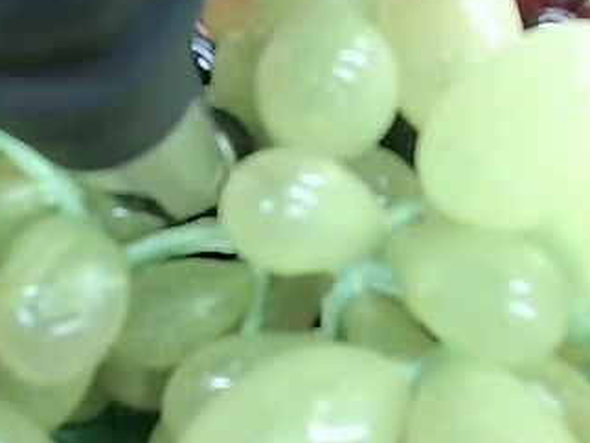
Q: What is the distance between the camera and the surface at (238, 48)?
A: The camera is separated from the surface at (238, 48) by 12 centimetres.
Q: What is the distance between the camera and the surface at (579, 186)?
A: The camera is separated from the surface at (579, 186) by 9 centimetres.
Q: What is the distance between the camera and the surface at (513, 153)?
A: The camera is separated from the surface at (513, 153) by 9 centimetres.
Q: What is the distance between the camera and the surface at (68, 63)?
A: The camera is separated from the surface at (68, 63) by 6 centimetres.
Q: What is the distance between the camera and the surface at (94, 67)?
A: The camera is separated from the surface at (94, 67) by 6 centimetres.
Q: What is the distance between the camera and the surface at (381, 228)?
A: The camera is separated from the surface at (381, 228) by 11 centimetres.
